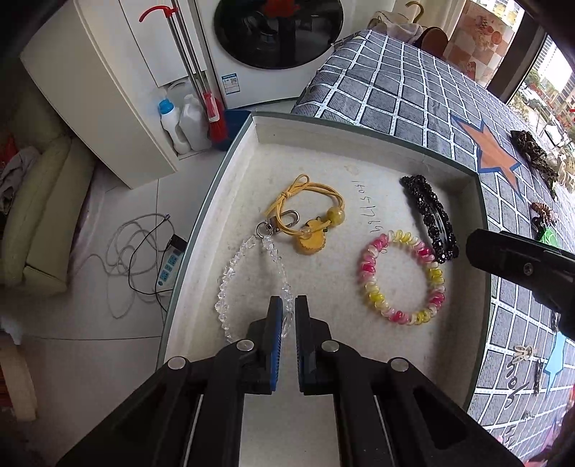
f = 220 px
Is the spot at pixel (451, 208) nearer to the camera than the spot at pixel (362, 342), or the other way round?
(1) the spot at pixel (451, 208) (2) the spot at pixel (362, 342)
(2)

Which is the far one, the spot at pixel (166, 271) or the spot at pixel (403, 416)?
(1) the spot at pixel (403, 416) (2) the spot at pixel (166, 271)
(2)

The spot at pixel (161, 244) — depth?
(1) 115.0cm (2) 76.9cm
(2)

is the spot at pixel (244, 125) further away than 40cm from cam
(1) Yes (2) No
(2)

